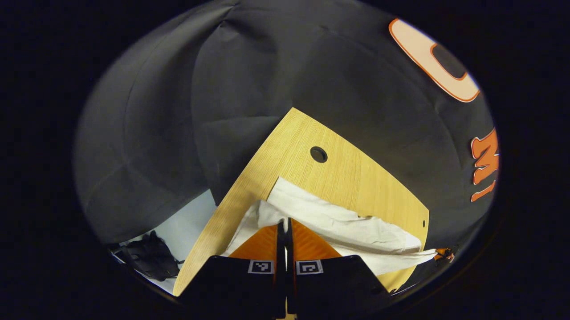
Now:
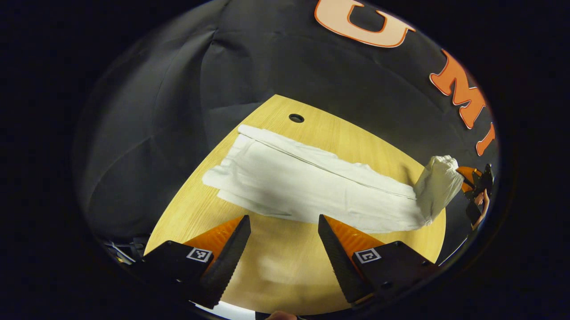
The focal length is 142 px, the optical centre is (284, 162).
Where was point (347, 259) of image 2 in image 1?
on the gripper
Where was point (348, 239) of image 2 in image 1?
on the gripper
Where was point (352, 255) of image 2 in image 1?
on the gripper
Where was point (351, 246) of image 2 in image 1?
on the gripper
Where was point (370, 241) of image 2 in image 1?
on the gripper
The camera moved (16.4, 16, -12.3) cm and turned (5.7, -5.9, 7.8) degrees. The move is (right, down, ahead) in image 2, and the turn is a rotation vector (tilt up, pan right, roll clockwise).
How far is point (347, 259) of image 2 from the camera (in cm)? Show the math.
Match in image 1: it moves with the camera, so can't triangulate
Estimated depth ~ 6.5 cm
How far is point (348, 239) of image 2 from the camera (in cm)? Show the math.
Match in image 1: it moves with the camera, so can't triangulate
Estimated depth ~ 9.1 cm
